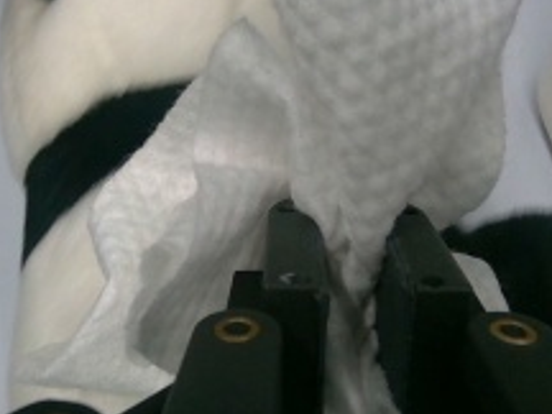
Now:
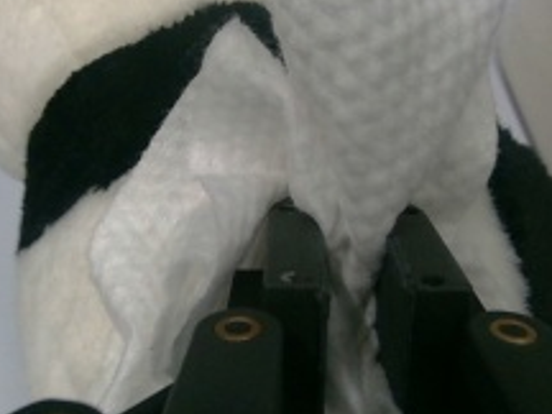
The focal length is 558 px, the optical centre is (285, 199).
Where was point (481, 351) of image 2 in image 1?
on the gripper
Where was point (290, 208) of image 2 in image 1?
moved
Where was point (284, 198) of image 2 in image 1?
moved
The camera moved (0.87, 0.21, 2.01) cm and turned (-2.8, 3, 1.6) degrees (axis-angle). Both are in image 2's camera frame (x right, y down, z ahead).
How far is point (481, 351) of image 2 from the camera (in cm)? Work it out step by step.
Match in image 1: it moves with the camera, so can't triangulate
Depth by eye ≈ 6.5 cm
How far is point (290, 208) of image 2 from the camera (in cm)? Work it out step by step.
Match in image 1: it moved, so can't triangulate
Depth by eye ≈ 9.9 cm
